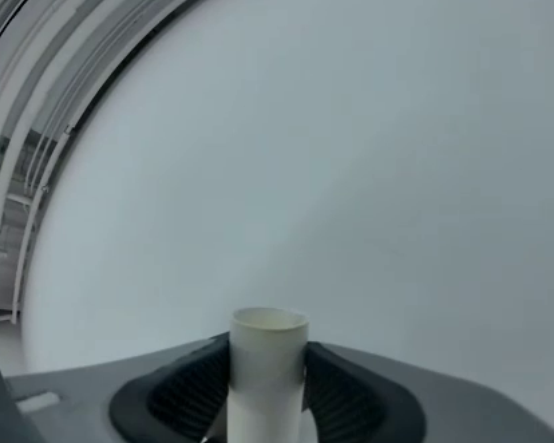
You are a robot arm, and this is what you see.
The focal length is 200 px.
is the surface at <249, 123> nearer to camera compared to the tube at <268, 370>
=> no
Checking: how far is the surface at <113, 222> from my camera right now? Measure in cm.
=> 36.6
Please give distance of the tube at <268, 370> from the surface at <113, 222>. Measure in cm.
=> 45.9
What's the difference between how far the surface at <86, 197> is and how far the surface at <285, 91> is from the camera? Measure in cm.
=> 21.9
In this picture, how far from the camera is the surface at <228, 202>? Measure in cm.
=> 25.2
